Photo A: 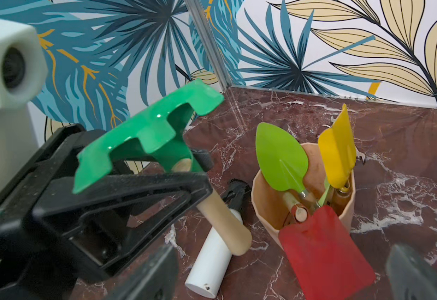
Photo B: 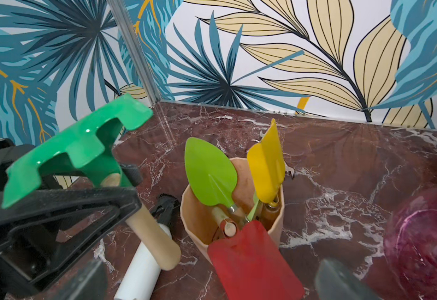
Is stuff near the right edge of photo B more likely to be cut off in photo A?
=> yes
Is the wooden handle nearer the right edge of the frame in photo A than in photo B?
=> yes
